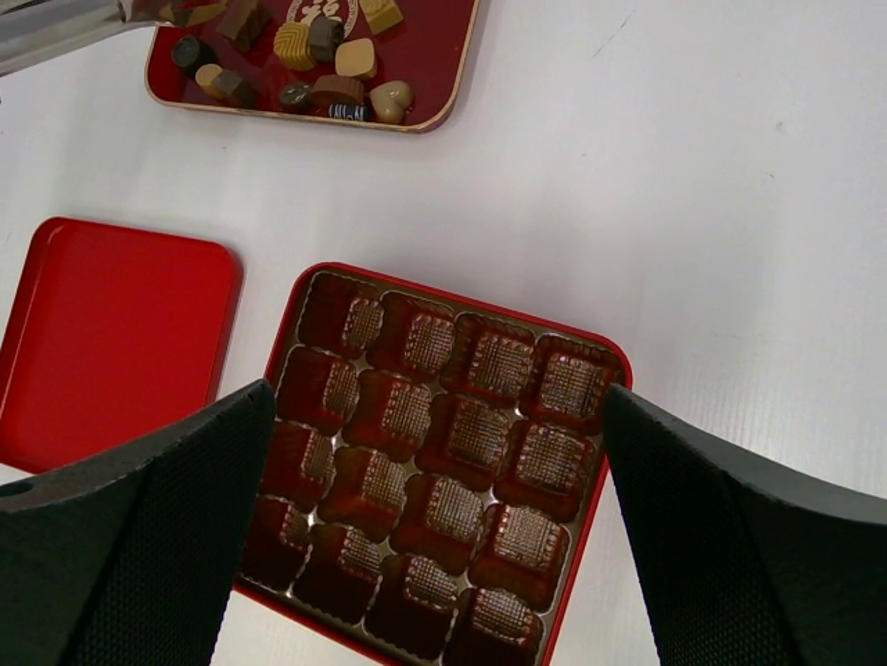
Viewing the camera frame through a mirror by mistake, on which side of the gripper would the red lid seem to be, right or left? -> right
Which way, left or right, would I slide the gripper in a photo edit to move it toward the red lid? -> left
